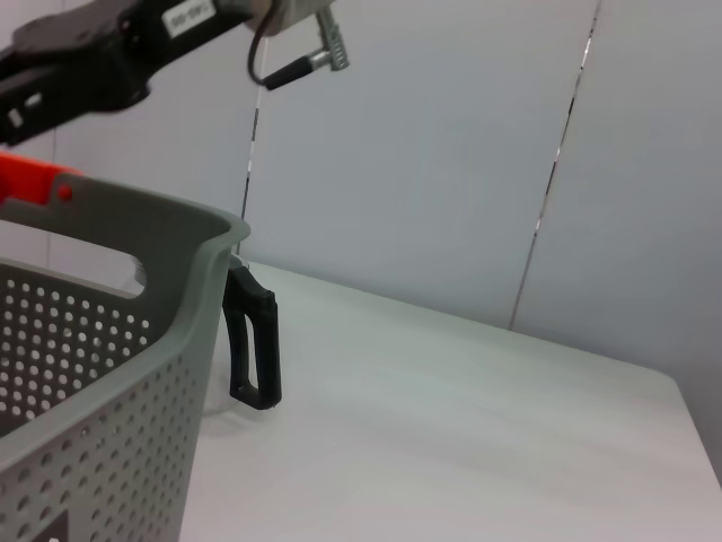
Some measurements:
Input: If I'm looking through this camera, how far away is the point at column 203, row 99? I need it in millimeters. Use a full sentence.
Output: Looking through the camera, the point at column 203, row 99 is about 898 millimeters away.
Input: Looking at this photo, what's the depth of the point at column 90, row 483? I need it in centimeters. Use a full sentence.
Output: The depth of the point at column 90, row 483 is 25.4 centimeters.
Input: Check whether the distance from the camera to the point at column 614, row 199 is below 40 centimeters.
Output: no
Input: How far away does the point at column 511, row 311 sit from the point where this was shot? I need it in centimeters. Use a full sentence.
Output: Relative to the camera, the point at column 511, row 311 sits at a depth of 90.6 centimeters.
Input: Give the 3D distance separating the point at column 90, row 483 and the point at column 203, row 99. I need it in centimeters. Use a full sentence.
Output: Going straight from the point at column 90, row 483 to the point at column 203, row 99 covers 72.0 centimeters.
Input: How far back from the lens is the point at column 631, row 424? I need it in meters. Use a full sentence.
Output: In this image, the depth of the point at column 631, row 424 is roughly 0.695 meters.
